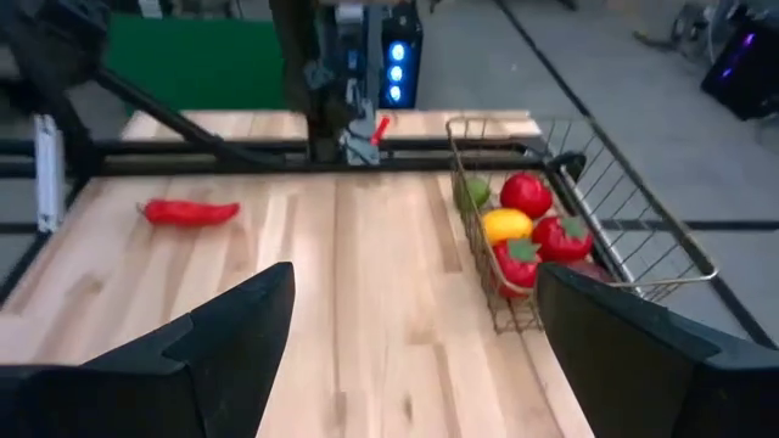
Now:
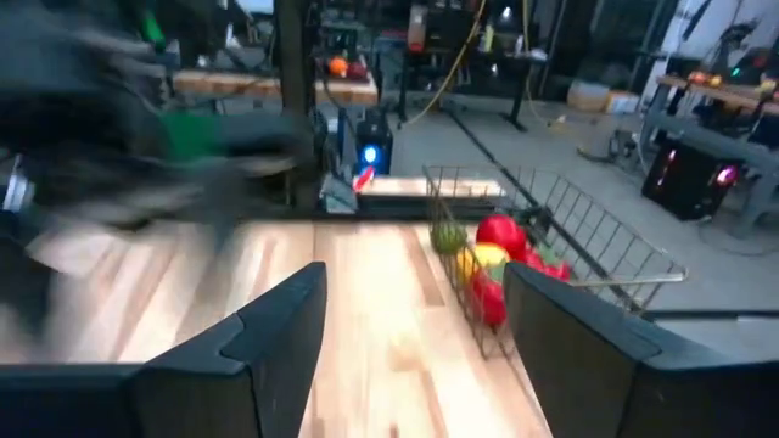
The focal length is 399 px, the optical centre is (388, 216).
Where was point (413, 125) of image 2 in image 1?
[447, 6]
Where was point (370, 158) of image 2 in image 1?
[398, 57]
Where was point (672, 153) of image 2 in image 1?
[749, 38]
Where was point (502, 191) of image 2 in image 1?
[535, 129]
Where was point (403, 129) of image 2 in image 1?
[436, 12]
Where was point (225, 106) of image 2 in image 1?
[241, 7]
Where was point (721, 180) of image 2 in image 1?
out of view
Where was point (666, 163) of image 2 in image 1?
[739, 50]
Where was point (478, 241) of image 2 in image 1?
[502, 204]
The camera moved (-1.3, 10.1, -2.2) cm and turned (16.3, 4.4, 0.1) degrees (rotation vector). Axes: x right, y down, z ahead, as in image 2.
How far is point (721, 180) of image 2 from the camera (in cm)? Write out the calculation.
Match in image 1: out of view, so can't triangulate
Estimated depth ≈ 265.4 cm
